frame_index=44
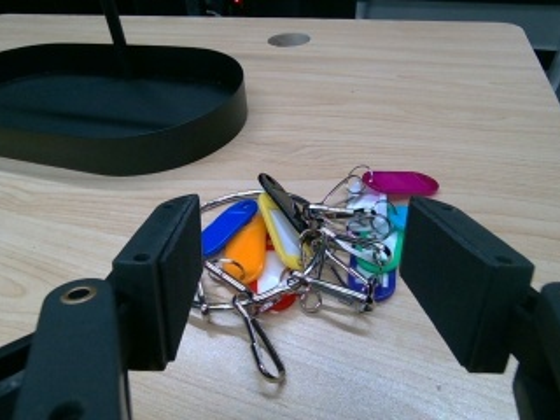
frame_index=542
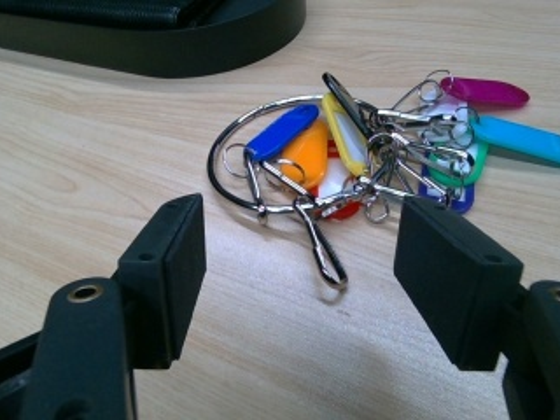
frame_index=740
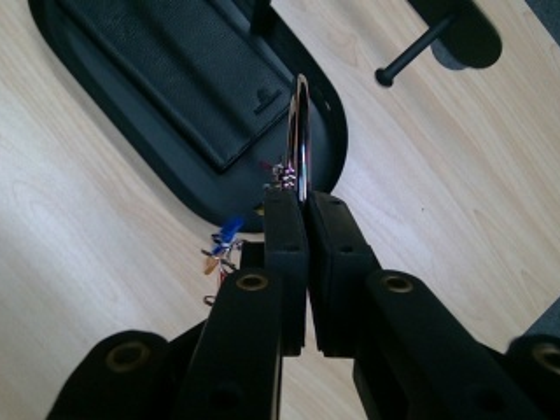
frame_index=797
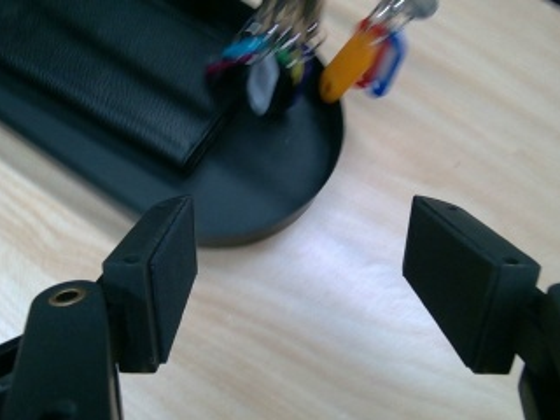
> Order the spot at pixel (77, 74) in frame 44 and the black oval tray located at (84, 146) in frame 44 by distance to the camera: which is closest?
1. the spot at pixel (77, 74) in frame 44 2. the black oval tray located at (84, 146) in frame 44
2. the black oval tray located at (84, 146) in frame 44
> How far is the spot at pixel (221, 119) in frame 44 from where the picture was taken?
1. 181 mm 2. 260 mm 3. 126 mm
2. 260 mm
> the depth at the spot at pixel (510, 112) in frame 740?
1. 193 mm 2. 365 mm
2. 365 mm
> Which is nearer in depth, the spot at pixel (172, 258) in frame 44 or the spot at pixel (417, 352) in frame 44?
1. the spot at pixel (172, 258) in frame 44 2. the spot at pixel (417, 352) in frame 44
1. the spot at pixel (172, 258) in frame 44
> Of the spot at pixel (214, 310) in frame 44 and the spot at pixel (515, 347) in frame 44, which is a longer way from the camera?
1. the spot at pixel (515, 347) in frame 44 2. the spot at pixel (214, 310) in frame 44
2. the spot at pixel (214, 310) in frame 44
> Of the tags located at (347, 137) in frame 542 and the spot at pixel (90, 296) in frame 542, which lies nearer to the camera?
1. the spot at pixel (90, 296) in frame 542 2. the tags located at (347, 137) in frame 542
1. the spot at pixel (90, 296) in frame 542
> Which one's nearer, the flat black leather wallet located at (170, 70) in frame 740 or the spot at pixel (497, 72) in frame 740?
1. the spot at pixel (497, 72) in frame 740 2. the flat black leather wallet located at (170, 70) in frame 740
2. the flat black leather wallet located at (170, 70) in frame 740
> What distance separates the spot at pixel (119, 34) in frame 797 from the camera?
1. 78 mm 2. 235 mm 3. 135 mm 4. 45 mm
2. 235 mm
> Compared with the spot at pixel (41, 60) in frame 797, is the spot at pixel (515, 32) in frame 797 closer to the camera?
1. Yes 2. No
2. No
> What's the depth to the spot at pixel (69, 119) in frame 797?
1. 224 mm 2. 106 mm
1. 224 mm
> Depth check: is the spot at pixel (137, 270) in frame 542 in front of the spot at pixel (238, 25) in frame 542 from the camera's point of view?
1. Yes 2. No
1. Yes
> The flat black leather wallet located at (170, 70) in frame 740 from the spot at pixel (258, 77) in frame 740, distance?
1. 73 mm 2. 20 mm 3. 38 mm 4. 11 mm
1. 73 mm
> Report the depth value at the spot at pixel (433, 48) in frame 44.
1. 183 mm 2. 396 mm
2. 396 mm
